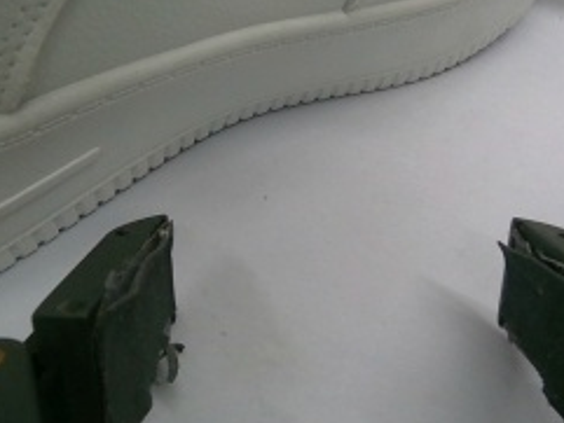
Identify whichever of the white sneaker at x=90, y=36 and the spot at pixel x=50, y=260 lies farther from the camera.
The spot at pixel x=50, y=260

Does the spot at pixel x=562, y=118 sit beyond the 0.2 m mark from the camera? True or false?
False

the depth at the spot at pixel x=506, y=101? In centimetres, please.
16.0 cm

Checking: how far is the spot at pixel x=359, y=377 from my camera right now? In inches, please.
4.0 in

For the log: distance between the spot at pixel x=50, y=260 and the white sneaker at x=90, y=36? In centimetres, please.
5.1 cm

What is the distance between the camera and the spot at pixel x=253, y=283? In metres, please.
0.113 m

